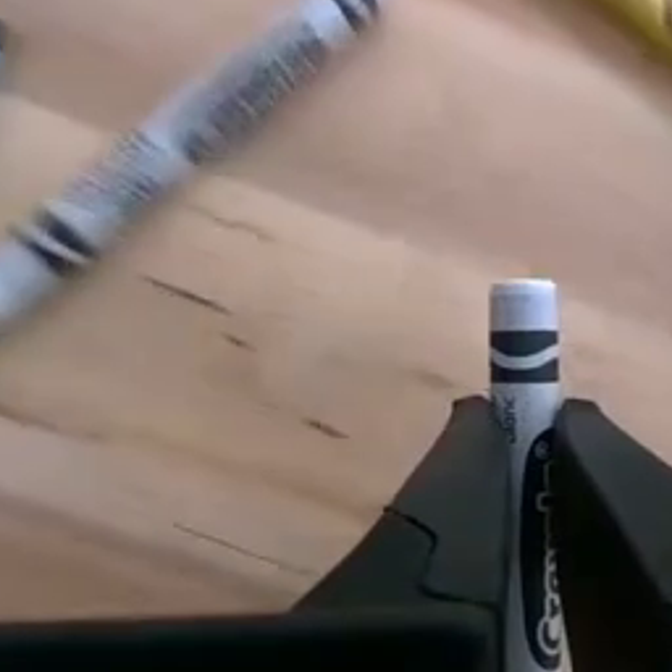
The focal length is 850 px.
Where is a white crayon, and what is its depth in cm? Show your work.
Location: (211, 114)
Opposite edges: (132, 135), (175, 188)
Size in pixels = √((175 - 132)² + (188 - 135)²) = 68 px
True size ≈ 1.1 cm
Depth = focal length × true size / size in pixels = 850 × 1.1 / 68 = 13.8 cm
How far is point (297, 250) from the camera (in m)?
0.139
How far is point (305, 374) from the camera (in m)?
0.137
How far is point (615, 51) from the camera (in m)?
0.158
